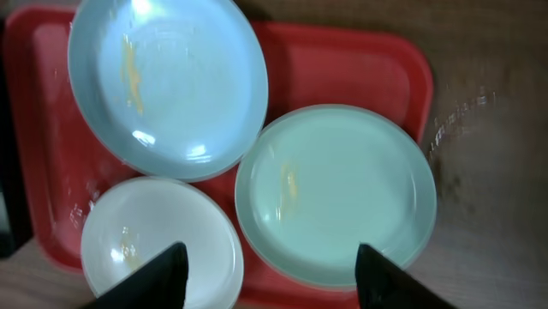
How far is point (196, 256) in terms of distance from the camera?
0.32 metres

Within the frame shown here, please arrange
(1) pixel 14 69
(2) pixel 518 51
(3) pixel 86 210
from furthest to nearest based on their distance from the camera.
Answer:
1. (3) pixel 86 210
2. (1) pixel 14 69
3. (2) pixel 518 51

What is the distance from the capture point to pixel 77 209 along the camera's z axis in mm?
329

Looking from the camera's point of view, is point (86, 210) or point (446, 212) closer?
point (446, 212)

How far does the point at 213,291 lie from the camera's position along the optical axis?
32.7 cm

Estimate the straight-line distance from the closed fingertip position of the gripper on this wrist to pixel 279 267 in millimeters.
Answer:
218

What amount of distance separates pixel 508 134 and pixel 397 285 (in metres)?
0.28

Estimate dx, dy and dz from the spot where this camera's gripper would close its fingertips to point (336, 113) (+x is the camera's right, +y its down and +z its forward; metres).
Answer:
(0.059, -0.070, 0.155)

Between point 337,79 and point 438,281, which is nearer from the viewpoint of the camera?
point 337,79

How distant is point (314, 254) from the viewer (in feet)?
0.99

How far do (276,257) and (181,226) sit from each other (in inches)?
4.38

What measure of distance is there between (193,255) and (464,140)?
1.011 ft

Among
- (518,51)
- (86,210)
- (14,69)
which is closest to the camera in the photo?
(518,51)

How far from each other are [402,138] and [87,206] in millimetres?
351

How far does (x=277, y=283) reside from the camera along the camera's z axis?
1.068ft

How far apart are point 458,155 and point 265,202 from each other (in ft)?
0.64

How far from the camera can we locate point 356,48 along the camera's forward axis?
24.8cm

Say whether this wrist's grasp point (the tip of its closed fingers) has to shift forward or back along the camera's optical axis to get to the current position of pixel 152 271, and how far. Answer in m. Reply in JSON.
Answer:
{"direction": "back", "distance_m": 0.025}

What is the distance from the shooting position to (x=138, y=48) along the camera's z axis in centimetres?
26.3

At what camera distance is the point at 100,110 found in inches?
10.73

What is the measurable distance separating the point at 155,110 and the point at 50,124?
12.9 centimetres

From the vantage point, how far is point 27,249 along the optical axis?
0.36 metres

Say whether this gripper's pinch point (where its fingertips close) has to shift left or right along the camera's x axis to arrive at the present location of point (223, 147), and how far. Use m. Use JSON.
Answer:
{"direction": "left", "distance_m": 0.048}

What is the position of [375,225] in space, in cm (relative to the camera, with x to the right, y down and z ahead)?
(10.6, 7.3, 28.3)

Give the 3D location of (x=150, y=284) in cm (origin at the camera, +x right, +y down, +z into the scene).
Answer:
(-2.9, 3.1, 6.6)

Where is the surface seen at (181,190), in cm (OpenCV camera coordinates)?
(-9.3, 3.9, 28.9)

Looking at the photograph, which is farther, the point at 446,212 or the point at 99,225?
the point at 99,225
